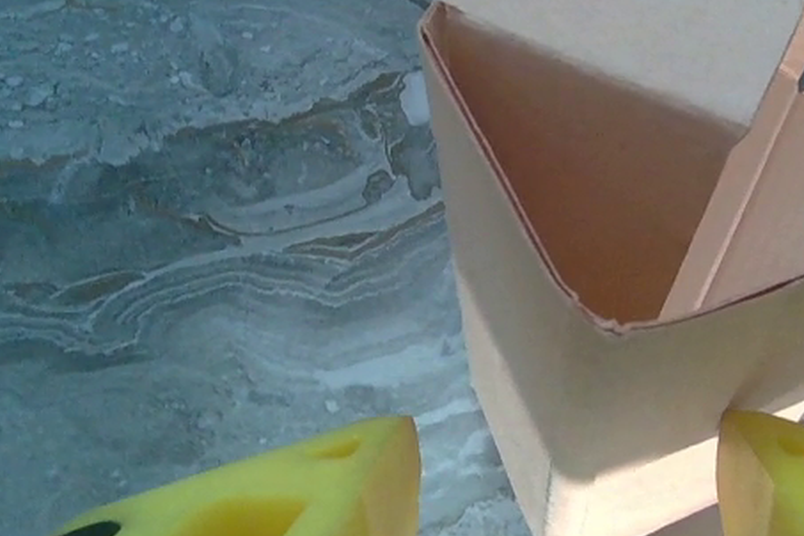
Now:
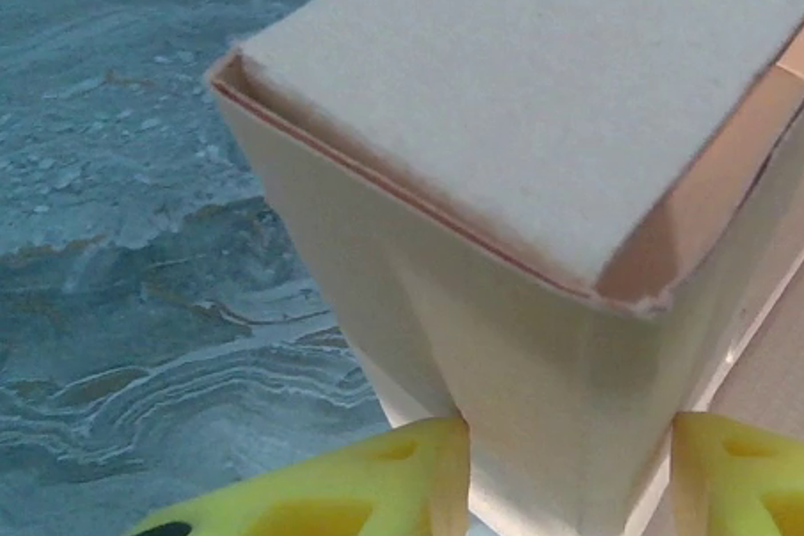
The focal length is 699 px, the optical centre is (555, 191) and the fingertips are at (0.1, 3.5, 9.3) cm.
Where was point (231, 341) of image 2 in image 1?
[222, 249]
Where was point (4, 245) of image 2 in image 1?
out of view
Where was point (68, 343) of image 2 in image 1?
[60, 249]
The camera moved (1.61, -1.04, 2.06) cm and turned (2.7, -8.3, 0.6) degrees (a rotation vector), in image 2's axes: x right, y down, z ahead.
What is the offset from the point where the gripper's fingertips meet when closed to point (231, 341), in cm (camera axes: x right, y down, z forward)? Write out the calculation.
Same point in image 1: (222, 249)
Lens distortion: small
Without the rotation = (222, 249) rotated by (-2.7, 8.3, -0.6) degrees = (338, 281)
Shift in x = 338 - 231 = 107 px
Pixels from centre = 338 - 555 = -217 px
Depth = (focal length * move right - pixels from centre * move ahead) / shift = (699 * 1.61 - (-217) * 2.06) / 107 = (1125.39 - (-447.02)) / 107 = 1572.41 / 107 = 14.7 cm
Right of the camera = (x - centre x) * depth / focal length = (231 - 555) * 14.7 / 699 = -6.8 cm
Down from the camera = (y - centre y) * depth / focal length = (341 - 191) * 14.7 / 699 = 3.2 cm
Offset = (right, down, depth) - fingertips = (-6.8, 3.2, 14.7) - (0.1, 3.5, 9.3) = (-6.9, -0.3, 5.4) cm
Would the fingertips close on that exact spot? no
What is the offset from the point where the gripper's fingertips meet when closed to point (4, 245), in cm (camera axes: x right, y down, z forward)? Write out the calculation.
Same point in image 1: out of view, so can't triangulate
Estimated depth: about 15.4 cm
Right of the camera: about -12.3 cm
Down from the camera: about 1.2 cm
Offset = (right, down, depth) - fingertips = (-12.3, 1.2, 15.4) - (0.1, 3.5, 9.3) = (-12.4, -2.3, 6.1) cm
Would the fingertips close on that exact spot? no
